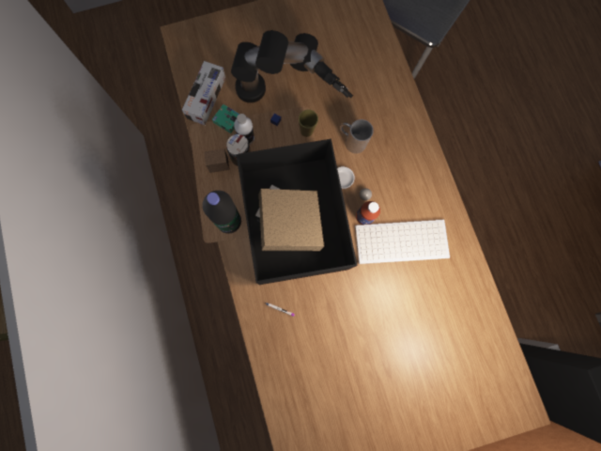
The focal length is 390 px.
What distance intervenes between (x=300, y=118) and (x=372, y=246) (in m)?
0.495

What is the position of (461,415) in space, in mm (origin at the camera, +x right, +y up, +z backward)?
(499, -592, -1248)

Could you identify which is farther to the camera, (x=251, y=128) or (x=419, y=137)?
(x=419, y=137)

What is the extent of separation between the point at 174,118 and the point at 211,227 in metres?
1.199

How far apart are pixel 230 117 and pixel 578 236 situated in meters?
1.996

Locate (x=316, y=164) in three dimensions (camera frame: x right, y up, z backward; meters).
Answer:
(0.055, 0.214, -1.377)

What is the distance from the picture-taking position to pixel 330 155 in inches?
49.66

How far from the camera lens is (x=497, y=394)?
4.151ft

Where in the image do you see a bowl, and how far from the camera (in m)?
(346,177), 1.373 m

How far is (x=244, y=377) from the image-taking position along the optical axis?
1996 mm

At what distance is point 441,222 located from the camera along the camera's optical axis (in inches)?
53.03

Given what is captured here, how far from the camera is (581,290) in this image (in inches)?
84.96

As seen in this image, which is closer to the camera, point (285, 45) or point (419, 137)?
point (285, 45)

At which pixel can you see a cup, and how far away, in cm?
(307, 121), 138.1 cm

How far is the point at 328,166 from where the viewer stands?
1.332m

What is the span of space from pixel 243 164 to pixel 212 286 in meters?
0.990

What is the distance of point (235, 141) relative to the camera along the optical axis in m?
1.259

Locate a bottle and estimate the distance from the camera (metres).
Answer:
(244,128), 1.263 metres

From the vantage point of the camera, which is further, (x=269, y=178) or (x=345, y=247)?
(x=269, y=178)

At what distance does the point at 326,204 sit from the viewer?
4.435 feet
